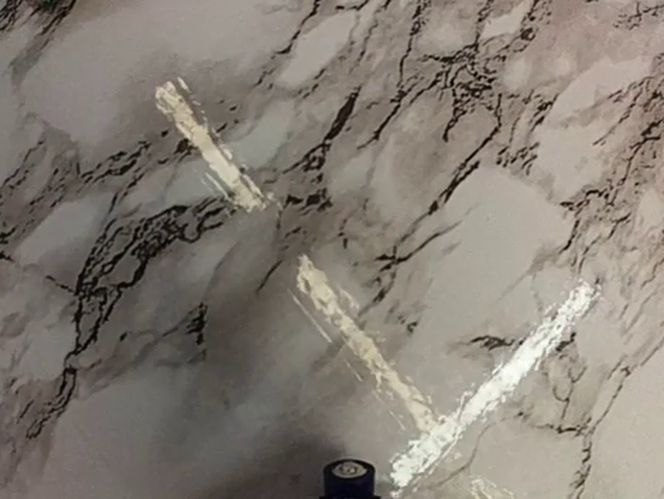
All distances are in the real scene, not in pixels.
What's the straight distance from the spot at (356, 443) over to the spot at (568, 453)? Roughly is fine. 2 in
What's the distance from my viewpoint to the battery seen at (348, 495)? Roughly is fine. 3 in
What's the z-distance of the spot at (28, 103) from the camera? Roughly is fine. 3 in
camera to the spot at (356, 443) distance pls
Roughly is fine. 4 in
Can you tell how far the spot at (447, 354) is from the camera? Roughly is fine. 4 in
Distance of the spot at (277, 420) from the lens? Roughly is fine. 4 in
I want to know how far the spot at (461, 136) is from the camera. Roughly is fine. 4 in
